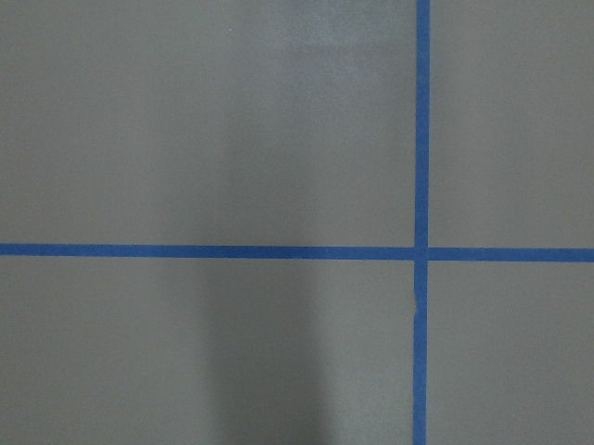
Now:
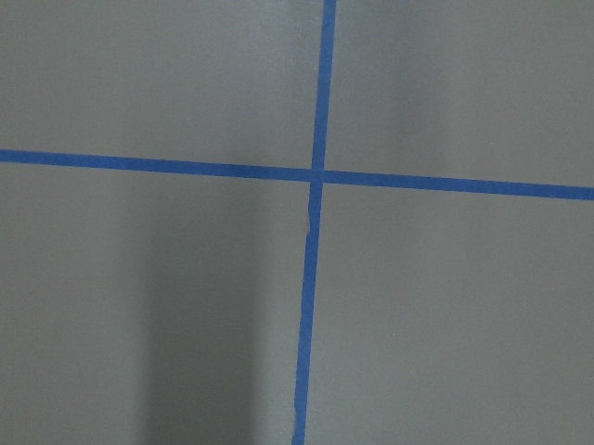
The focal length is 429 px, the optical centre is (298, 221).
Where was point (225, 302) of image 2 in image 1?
[334, 387]
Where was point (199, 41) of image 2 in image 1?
[288, 121]
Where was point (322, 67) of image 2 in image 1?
[418, 139]
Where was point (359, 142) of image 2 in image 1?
[463, 215]
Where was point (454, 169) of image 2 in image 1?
[568, 238]
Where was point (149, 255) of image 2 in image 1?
[253, 342]
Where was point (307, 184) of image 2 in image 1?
[411, 262]
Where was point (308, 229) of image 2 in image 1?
[414, 309]
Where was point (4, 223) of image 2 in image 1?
[108, 317]
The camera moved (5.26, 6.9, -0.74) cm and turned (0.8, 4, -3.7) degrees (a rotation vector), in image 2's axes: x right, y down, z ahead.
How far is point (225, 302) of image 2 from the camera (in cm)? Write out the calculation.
Match in image 1: (334, 387)
Lens distortion: small
Corrected for the turn = (334, 387) rotated by (-0.8, -4, 3.7) degrees = (293, 395)
Disparity in y = 395 − 302 = 93 px
Pixels from centre = 395 − 221 = 174 px
Depth = (focal length × move down − pixels from centre × move ahead) ÷ disparity = (429 × 6.9 − 174 × (-0.74)) ÷ 93 = (2960.1 − (-128.76)) ÷ 93 = 3088.86 ÷ 93 = 33.2 cm
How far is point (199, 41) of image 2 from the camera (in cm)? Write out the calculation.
Match in image 1: (288, 121)
Lens distortion: small
Corrected for the turn = (288, 121) rotated by (-0.8, -4, 3.7) degrees = (264, 126)
Disparity in y = 126 − 41 = 85 px
Pixels from centre = 126 − 221 = -95 px
Depth = (focal length × move down − pixels from centre × move ahead) ÷ disparity = (429 × 6.9 − (-95) × (-0.74)) ÷ 85 = (2960.1 − 70.3) ÷ 85 = 2889.8 ÷ 85 = 34.0 cm
